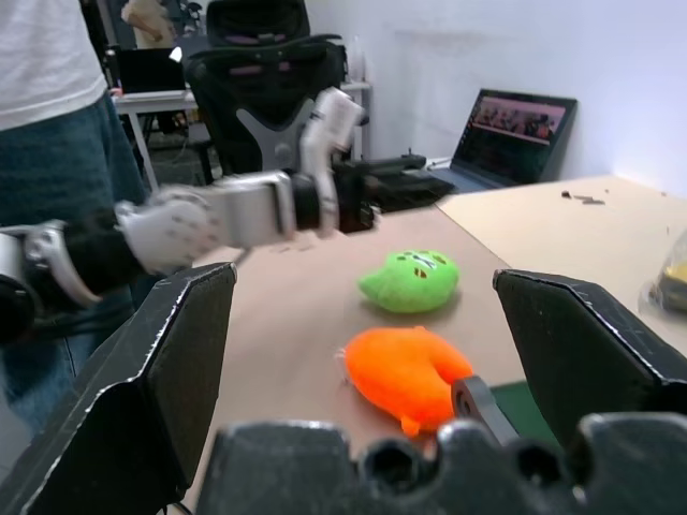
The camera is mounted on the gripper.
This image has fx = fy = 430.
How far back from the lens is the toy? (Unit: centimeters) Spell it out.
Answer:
Forty-one centimetres
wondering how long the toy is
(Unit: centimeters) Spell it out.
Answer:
Ten centimetres
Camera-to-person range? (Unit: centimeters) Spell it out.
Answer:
Fifty-eight centimetres
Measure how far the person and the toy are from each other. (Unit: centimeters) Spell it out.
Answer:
Fifty-four centimetres
